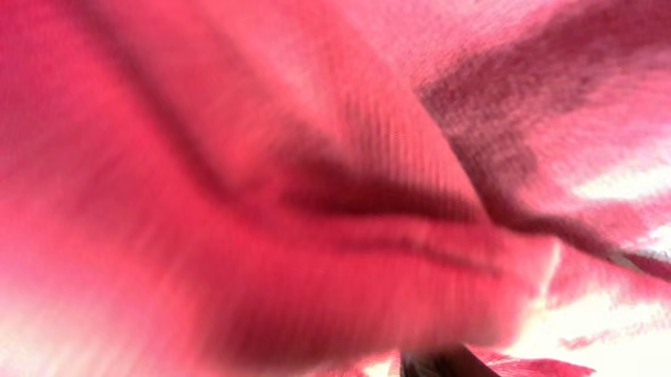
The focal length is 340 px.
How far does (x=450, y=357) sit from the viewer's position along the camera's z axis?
62mm
